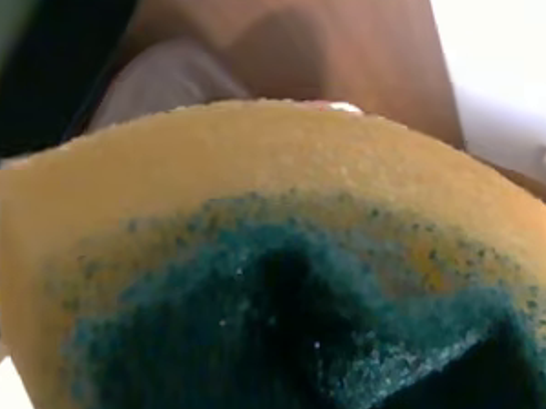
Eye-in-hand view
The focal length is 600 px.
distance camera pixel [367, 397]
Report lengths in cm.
~6.7 cm

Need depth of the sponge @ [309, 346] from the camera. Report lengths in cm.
~6.5 cm

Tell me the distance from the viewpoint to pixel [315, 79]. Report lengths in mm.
~445 mm

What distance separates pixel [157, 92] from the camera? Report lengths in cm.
~29.9 cm

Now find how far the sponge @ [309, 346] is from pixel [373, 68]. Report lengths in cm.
~49.5 cm

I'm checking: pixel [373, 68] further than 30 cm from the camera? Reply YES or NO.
YES

